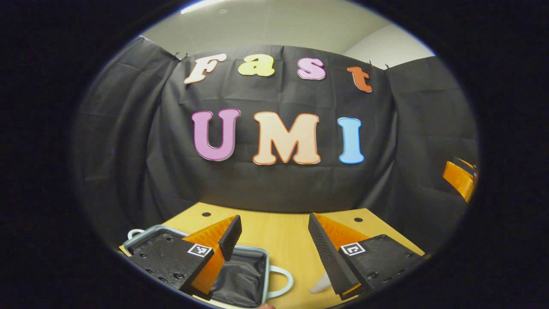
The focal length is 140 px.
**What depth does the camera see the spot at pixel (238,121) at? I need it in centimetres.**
It's roughly 67.7 centimetres from the lens.

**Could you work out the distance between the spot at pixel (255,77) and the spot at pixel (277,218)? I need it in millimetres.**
Around 897 millimetres.

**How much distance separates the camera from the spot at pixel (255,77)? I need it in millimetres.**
Depth: 664 millimetres.

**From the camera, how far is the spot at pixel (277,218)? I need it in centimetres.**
Estimated at 64.8 centimetres.

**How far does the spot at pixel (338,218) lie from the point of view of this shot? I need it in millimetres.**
Somewhere near 613 millimetres.

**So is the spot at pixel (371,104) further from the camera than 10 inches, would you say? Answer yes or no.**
yes

